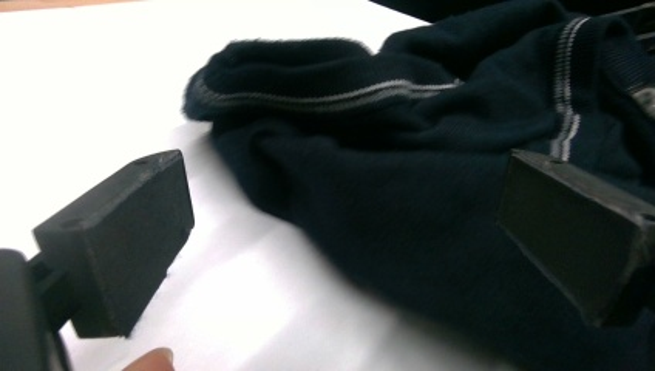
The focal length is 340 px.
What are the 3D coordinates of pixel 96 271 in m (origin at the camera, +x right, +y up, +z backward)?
(-0.040, -0.015, -0.057)

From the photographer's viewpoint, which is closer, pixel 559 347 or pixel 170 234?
pixel 170 234

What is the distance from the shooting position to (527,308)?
14.0 cm

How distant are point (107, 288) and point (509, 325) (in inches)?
5.90

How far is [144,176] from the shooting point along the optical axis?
7.1 cm

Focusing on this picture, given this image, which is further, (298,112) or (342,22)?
(342,22)

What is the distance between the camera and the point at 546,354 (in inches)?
5.51

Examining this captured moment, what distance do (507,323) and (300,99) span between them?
0.497 feet

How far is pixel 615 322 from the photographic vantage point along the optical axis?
0.07 m

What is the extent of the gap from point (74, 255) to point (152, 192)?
2.1 centimetres

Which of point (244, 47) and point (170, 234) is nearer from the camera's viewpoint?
point (170, 234)

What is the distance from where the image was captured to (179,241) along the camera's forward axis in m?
0.09

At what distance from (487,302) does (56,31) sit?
386 mm

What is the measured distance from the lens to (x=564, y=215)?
7.5 centimetres

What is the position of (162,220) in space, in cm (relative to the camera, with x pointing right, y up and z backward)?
(-3.8, -0.8, -7.8)

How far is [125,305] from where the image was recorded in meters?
0.07

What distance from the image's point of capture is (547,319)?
0.445 ft

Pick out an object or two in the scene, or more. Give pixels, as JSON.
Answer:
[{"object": "garment", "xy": [433, 155]}]
